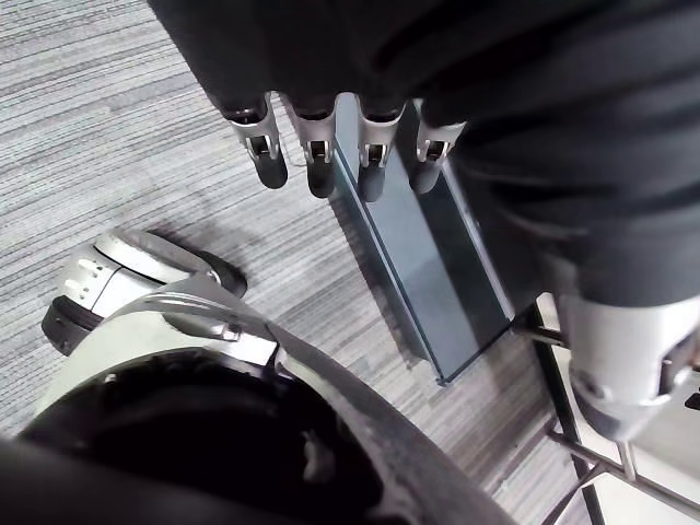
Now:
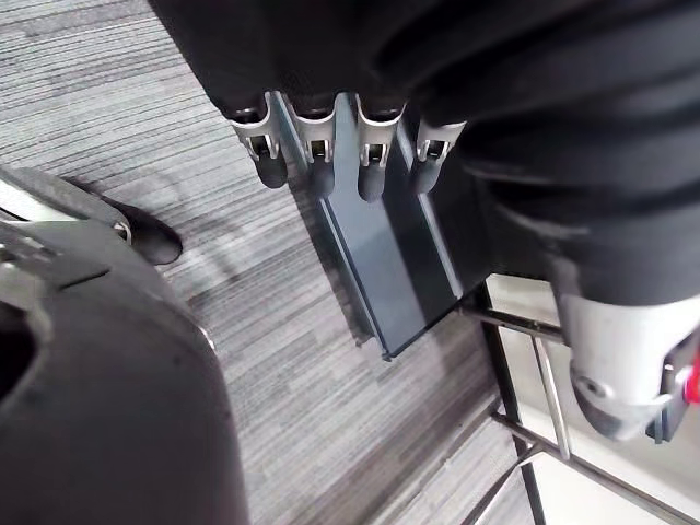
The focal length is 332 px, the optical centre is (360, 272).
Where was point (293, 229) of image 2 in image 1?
[343, 260]
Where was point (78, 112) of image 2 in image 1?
[156, 173]
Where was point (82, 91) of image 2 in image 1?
[159, 154]
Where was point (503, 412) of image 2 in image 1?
[560, 431]
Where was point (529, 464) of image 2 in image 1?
[591, 485]
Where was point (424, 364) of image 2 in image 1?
[476, 385]
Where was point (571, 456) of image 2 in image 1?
[637, 477]
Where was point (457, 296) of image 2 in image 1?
[509, 318]
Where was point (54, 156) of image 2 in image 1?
[138, 213]
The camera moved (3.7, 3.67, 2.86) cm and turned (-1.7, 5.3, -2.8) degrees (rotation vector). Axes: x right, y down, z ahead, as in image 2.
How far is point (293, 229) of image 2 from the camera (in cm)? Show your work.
Match in image 1: (343, 260)
Lens distortion: small
With the camera's turn undone = (343, 260) rotated by (1.7, -5.3, 2.8) degrees = (313, 248)
Parallax in x = 313 − 293 = 20 px
Pixels from centre = 313 − 360 = -47 px
Depth = (focal length × move right − pixels from centre × move ahead) / parallax = (332 × 3.7 − (-47) × 2.86) / 20 = (1228.4 − (-134.42)) / 20 = 1362.82 / 20 = 68.1 cm
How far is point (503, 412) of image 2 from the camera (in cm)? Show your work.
Match in image 1: (560, 431)
Lens distortion: small
With the camera's turn undone = (560, 431) rotated by (1.7, -5.3, 2.8) degrees = (511, 420)
Parallax in x = 511 − 503 = 8 px, too small to triangulate
Depth by eye ≈ 110.1 cm
